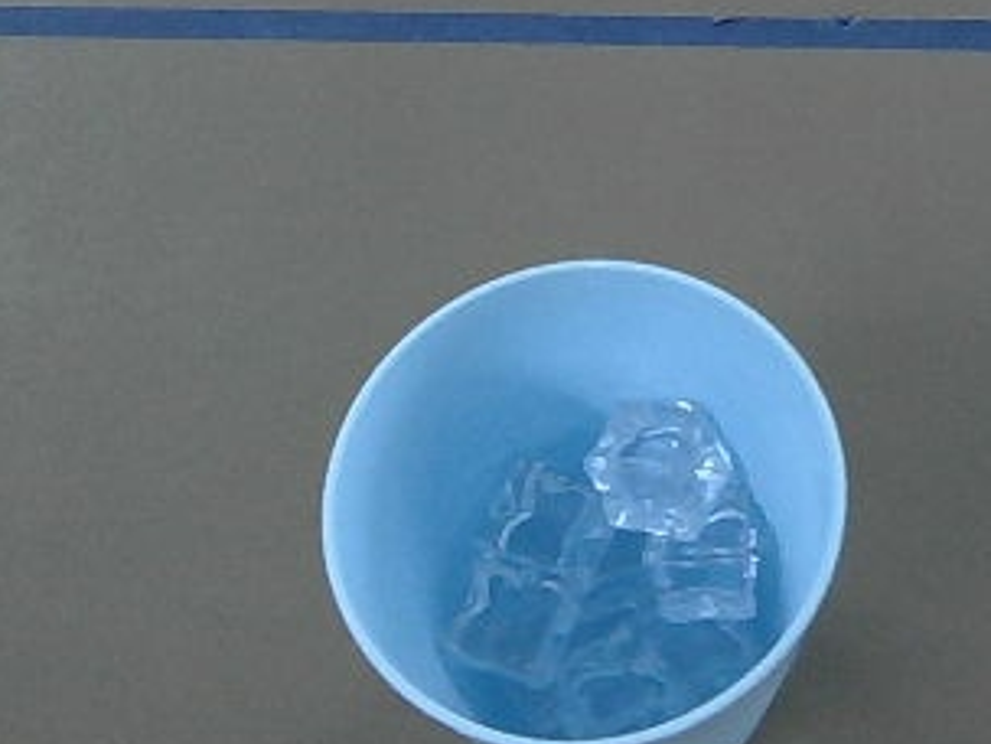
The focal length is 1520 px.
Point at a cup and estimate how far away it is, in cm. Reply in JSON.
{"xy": [536, 350], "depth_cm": 25.5}
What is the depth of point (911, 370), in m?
0.325
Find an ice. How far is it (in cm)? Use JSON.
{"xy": [660, 465], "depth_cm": 26.8}
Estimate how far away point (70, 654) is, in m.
0.297
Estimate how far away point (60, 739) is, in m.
0.288
